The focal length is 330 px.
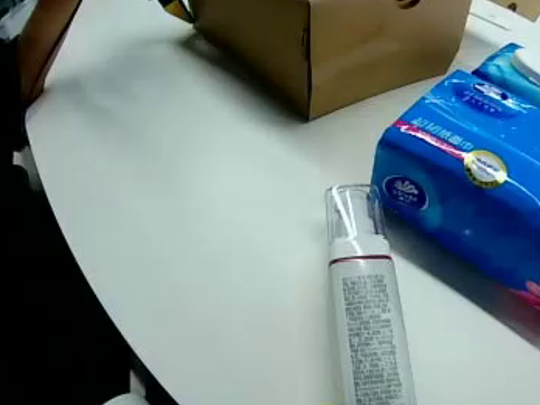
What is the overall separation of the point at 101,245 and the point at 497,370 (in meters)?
0.24

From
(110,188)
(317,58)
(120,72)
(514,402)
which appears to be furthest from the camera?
(120,72)

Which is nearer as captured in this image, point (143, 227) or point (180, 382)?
point (180, 382)

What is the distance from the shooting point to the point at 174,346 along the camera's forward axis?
0.15m

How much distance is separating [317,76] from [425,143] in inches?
3.82

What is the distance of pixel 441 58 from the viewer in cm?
23.9

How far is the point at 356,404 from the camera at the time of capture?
0.313 ft

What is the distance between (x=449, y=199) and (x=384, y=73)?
0.453ft

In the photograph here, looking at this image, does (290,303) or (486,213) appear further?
(290,303)

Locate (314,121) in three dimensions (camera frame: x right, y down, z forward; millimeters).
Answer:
(29, -58, 228)

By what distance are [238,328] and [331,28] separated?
17.3 cm

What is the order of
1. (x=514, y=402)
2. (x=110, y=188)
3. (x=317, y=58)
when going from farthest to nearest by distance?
(x=110, y=188)
(x=317, y=58)
(x=514, y=402)

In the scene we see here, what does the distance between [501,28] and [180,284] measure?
522mm

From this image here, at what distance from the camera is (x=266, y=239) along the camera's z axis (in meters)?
0.17

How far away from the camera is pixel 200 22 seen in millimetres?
345

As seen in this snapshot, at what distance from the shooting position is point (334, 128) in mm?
221

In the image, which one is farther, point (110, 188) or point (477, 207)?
point (110, 188)

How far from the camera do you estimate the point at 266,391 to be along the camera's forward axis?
129mm

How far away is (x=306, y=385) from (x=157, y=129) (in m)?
0.22

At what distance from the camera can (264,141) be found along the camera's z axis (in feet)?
0.73

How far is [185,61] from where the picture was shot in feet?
1.06

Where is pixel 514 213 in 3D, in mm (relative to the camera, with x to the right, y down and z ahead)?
(97, 1, 105)

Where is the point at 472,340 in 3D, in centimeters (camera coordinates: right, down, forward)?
(9.4, 6.5, 12.3)
